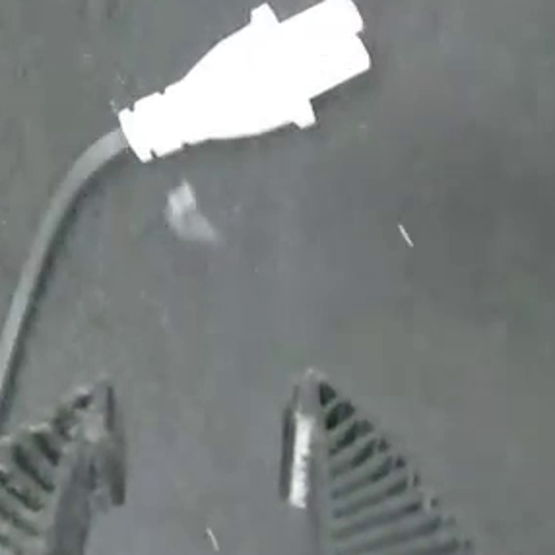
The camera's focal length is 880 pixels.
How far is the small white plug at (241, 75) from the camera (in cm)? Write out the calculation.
Physical size ~ 4.8 cm
Edge pixels: (147, 95), (366, 49)
Size in the image = sqrt((366 - 147)**2 + (95 - 49)**2) = 224 px
Depth = focal length * physical size / size in the image = 880 * 4.8 / 224 = 18.9 cm
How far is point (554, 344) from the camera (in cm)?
20.4
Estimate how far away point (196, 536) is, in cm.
20.6
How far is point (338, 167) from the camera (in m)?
0.195
